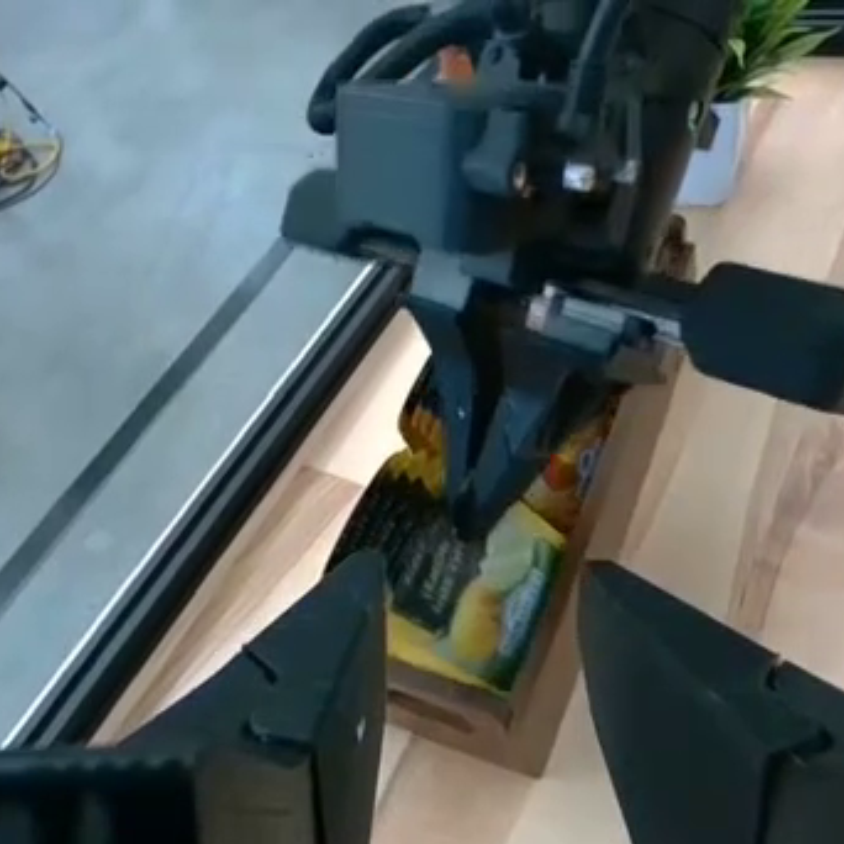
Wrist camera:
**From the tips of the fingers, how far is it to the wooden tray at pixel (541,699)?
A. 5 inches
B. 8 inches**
B. 8 inches

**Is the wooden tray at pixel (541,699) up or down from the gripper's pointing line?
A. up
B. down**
B. down

